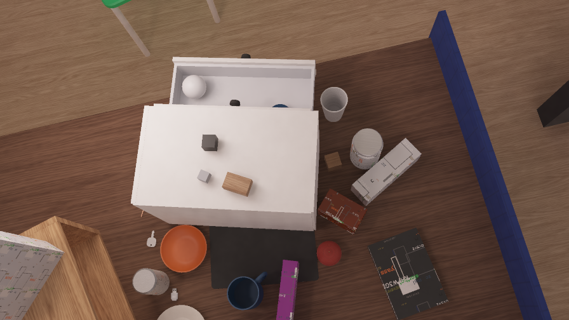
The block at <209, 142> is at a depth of 1.2 m.
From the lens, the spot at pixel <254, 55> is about 2.5 m away.
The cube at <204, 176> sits 1.2 m from the camera.
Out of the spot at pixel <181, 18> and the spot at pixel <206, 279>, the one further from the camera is the spot at pixel <181, 18>.
